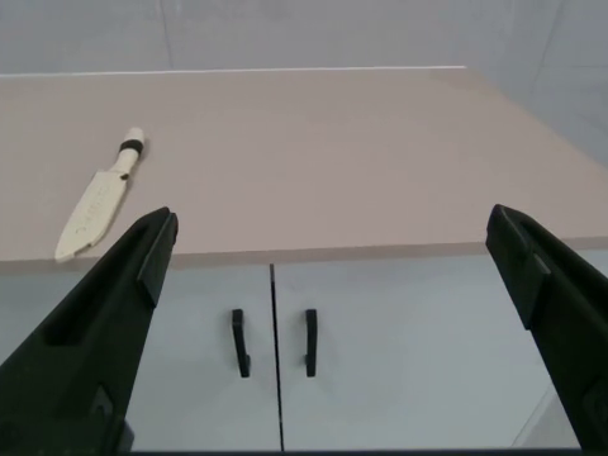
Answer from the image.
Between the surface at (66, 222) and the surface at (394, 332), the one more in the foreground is the surface at (66, 222).
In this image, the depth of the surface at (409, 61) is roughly 0.871 m.
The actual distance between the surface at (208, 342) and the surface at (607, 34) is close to 1.018 m.
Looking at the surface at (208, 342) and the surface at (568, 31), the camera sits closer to the surface at (208, 342).
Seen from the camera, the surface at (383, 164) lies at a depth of 0.522 m.
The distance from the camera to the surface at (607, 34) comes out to 0.880 m.
